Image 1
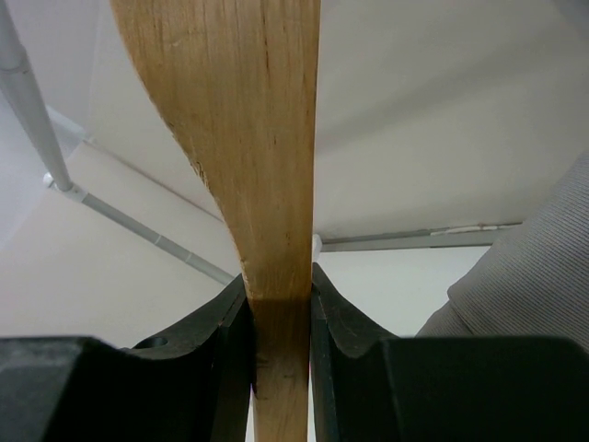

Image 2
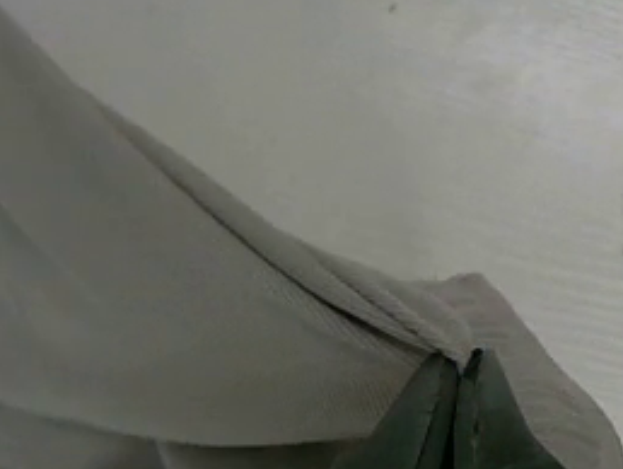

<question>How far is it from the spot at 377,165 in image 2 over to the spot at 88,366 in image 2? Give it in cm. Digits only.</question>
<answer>12.4</answer>
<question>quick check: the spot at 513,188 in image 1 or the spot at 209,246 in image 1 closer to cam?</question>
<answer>spot at 513,188 in image 1</answer>
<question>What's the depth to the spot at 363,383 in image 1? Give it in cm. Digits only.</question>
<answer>4.5</answer>
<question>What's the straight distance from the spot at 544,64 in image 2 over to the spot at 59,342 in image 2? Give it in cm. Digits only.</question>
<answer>20.0</answer>
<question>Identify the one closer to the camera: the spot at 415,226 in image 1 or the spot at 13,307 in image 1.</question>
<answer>spot at 415,226 in image 1</answer>
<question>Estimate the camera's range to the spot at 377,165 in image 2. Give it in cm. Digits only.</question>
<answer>35.3</answer>
